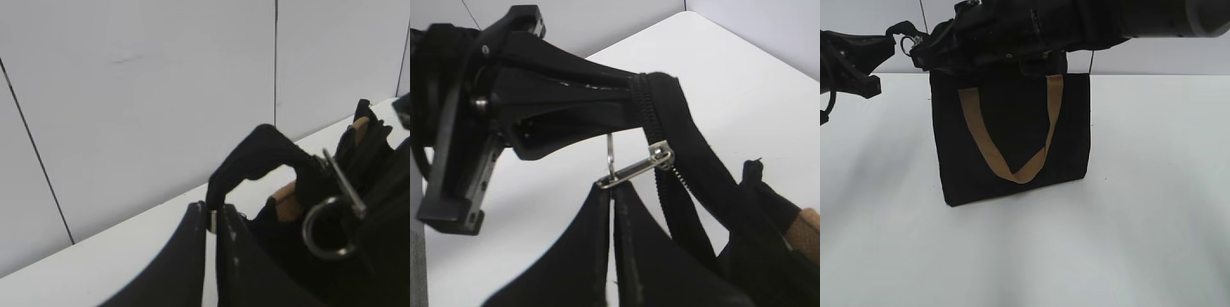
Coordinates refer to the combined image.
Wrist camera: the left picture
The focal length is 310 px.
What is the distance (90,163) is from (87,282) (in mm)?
140

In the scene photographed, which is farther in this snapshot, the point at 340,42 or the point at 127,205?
the point at 340,42

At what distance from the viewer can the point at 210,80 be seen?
465 mm

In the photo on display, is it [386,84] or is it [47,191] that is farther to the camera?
[386,84]

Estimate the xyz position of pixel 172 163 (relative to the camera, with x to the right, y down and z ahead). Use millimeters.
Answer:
(-50, 30, 481)

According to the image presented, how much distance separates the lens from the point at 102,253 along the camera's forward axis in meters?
0.392

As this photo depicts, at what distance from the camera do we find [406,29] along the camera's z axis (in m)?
0.685

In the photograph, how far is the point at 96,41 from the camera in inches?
14.08

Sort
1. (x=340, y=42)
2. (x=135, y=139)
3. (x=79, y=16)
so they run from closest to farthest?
(x=79, y=16), (x=135, y=139), (x=340, y=42)

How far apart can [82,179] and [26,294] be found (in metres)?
0.139

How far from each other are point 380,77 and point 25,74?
27.03 inches

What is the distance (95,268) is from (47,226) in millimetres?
85

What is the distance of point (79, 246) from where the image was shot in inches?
15.98

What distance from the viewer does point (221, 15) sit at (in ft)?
1.432

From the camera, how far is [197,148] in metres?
0.498

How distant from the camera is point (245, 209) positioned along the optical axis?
43.7cm

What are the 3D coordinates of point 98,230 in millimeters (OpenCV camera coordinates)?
(-149, 123, 445)
